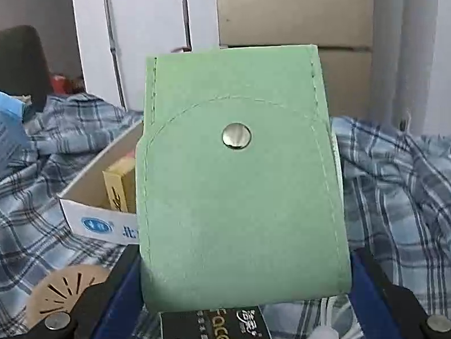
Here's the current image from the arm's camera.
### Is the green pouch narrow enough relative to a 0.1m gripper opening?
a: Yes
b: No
a

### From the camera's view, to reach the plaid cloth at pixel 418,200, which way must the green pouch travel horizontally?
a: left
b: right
b

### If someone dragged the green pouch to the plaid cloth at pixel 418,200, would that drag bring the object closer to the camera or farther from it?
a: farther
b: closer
a

